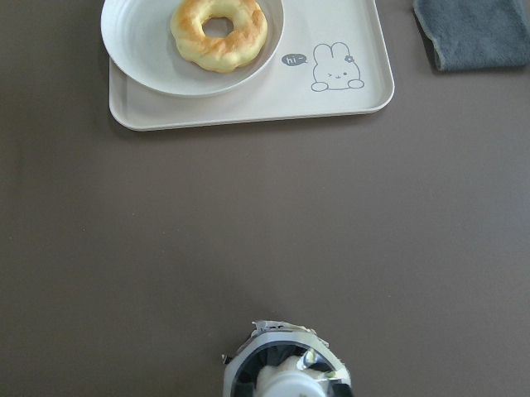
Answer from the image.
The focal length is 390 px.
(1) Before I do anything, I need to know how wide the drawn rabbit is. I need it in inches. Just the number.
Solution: 1.9
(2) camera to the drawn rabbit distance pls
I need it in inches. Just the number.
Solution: 17.2
